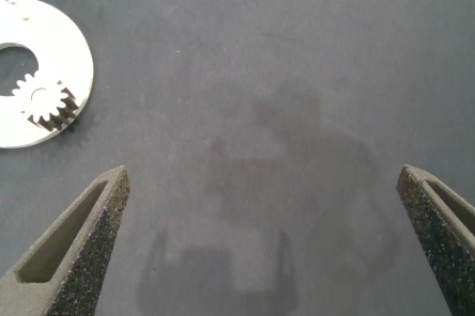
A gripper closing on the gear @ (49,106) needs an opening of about 53mm.
